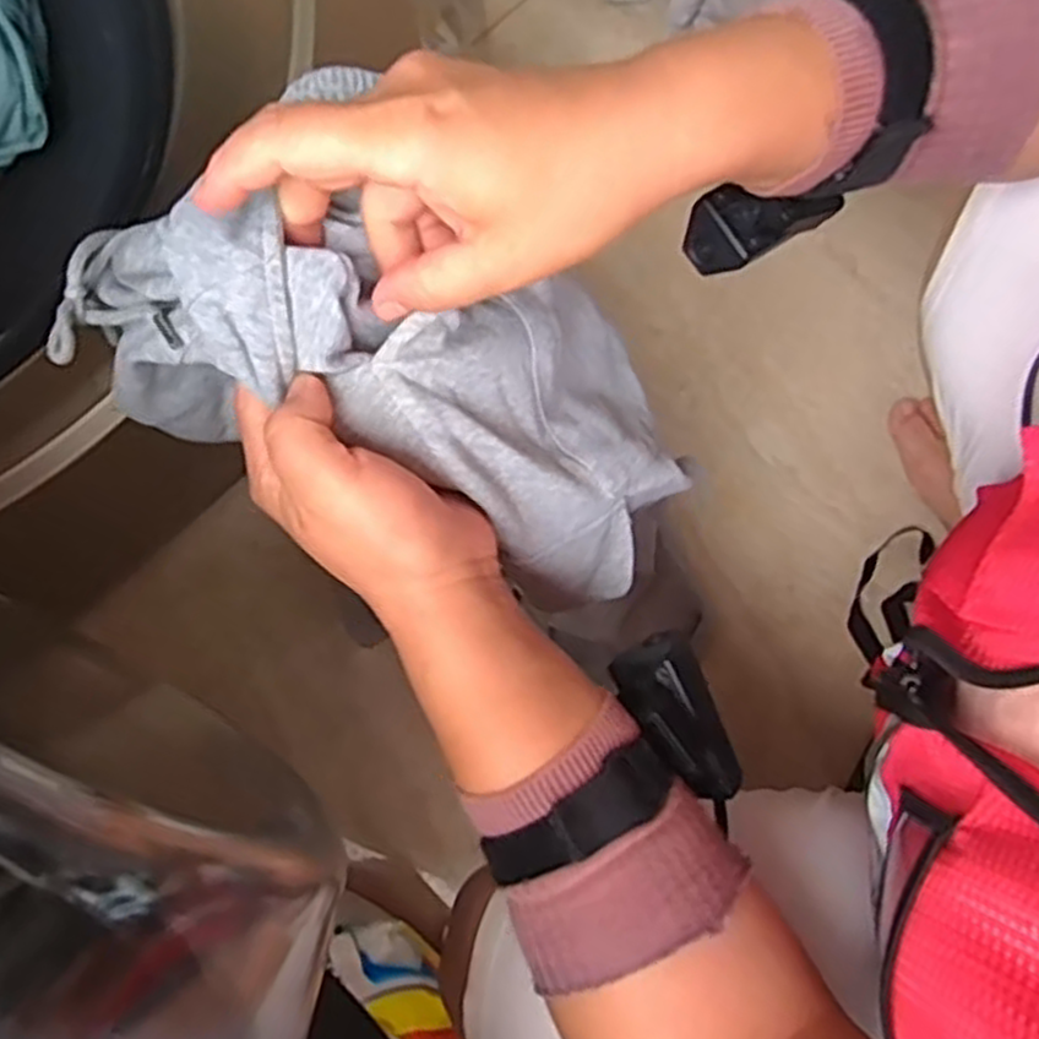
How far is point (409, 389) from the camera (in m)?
0.341
